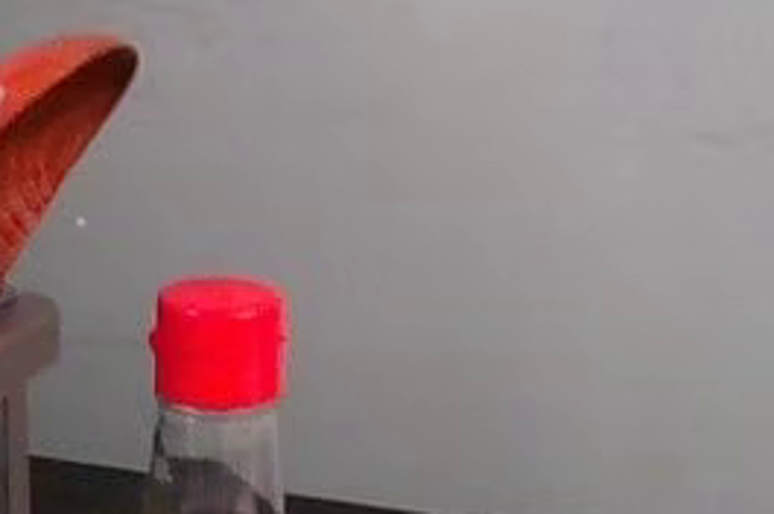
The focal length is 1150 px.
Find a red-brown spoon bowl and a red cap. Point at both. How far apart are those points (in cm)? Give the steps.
Red-brown spoon bowl: pixel (24, 124), depth ≈ 22.5 cm
Red cap: pixel (217, 337), depth ≈ 23.7 cm
Gap in the image plane ≈ 5.6 cm
Depth gap = 23.7 - 22.5 = 1.2 cm
Distance = √(gap in the image plane² + depth gap²) = √(5.6² + 1.2²) = 5.7 cm
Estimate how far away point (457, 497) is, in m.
0.851
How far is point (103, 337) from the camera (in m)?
0.871
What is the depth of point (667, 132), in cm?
72.9
